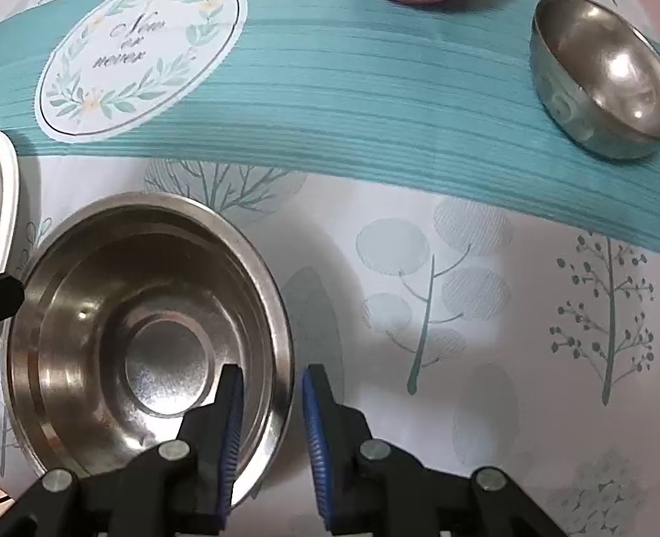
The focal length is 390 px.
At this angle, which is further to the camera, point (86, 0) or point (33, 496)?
point (86, 0)

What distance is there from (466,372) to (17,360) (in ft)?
0.728

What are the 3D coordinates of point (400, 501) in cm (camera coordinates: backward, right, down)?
(-6.2, 1.5, 4.3)

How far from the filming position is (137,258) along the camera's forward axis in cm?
16.3

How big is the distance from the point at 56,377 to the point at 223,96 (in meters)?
0.194

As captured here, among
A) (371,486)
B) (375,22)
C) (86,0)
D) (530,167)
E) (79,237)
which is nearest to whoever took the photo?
(371,486)

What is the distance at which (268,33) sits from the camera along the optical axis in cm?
23.7

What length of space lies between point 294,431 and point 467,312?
0.336 feet

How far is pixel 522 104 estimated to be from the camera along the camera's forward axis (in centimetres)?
21.0

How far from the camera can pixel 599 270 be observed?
0.183 meters

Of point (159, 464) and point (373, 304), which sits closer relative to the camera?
point (159, 464)

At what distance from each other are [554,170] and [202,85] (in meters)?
0.230

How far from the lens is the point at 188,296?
173mm

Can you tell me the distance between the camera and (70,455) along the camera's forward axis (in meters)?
0.136

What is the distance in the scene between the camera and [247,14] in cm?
24.4

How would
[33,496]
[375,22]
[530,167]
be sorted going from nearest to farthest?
1. [33,496]
2. [530,167]
3. [375,22]

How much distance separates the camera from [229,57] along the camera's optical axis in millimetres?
233

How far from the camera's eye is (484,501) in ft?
0.202

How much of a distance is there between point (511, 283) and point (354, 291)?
8.3 cm

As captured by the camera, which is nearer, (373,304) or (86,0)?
(373,304)

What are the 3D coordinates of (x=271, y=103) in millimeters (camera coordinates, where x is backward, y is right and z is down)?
(-220, -33, -101)

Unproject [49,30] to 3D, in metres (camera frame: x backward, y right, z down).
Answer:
(-0.275, -0.291, -0.267)

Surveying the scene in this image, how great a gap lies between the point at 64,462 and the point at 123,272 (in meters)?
0.099
